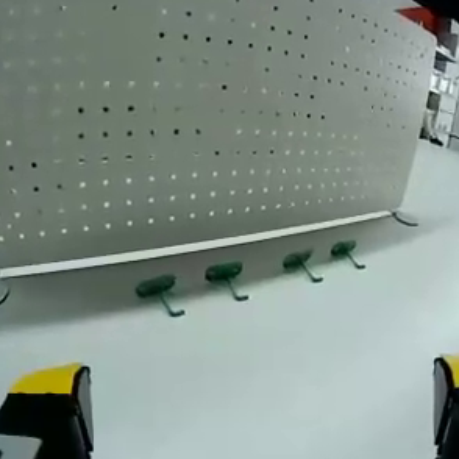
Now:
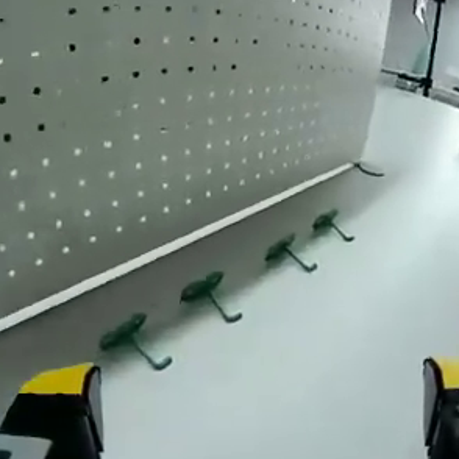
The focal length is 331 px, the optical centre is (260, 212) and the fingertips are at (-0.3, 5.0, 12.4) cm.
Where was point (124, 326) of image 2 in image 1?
[156, 281]
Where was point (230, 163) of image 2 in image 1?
[268, 188]
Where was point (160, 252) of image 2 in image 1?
[199, 245]
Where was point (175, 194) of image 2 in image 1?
[220, 203]
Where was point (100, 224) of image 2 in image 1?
[158, 210]
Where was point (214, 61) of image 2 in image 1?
[263, 107]
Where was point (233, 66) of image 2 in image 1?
[278, 112]
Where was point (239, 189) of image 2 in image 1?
[275, 211]
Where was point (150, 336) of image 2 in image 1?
[175, 295]
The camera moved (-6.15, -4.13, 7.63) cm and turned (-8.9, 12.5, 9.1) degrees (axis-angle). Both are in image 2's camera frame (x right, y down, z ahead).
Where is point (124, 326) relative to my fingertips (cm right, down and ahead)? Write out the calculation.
In image 1: (156, 281)
Lens distortion: too large to triangulate
Depth ~ 22.7 cm
Right of the camera ~ -10.4 cm
Down from the camera ~ 8.7 cm
Offset = (right, down, depth) - fingertips = (-10.4, 8.7, 22.7) - (-0.3, 5.0, 12.4) = (-10.1, 3.7, 10.3) cm
Between the fingers? no
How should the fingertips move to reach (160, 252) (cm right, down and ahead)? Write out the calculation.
In image 1: (199, 245)
Lens distortion: small
Corrected for the turn = (199, 245) rotated by (8.9, -12.5, -9.1) degrees = (123, 210)
Parallax in y = 210 - 252 = -42 px
Pixels from centre = 210 - 212 = -2 px
Depth = (focal length * move down - pixels from centre * move ahead) / parallax = (331 * (-4.13) - (-2) * 7.63) / (-42) = (-1367.03 - (-15.26)) / (-42) = -1351.77 / (-42) = 32.2 cm
Right of the camera ~ -10.1 cm
Down from the camera ~ 4.0 cm
Offset = (right, down, depth) - fingertips = (-10.1, 4.0, 32.2) - (-0.3, 5.0, 12.4) = (-9.8, -1.0, 19.8) cm
Between the fingers? no
